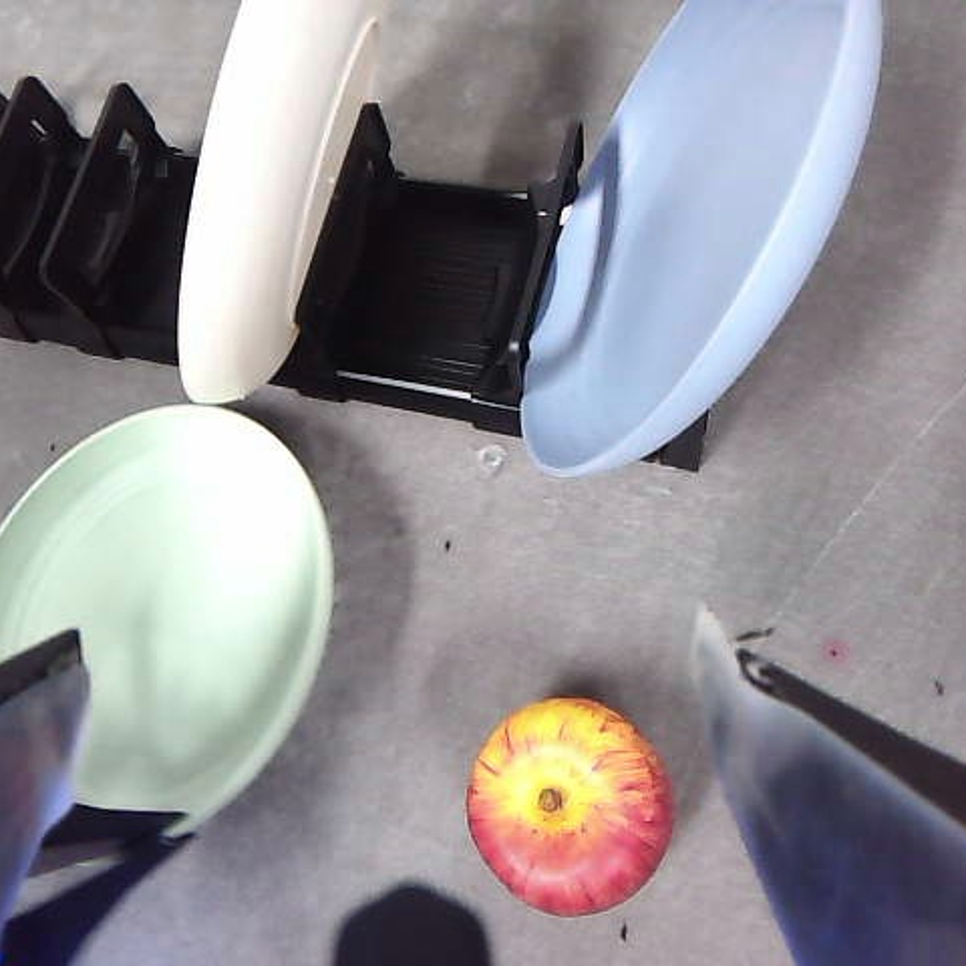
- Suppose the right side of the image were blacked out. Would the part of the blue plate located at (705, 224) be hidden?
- Yes.
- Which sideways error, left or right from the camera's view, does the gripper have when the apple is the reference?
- Left.
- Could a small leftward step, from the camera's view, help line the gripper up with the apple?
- No.
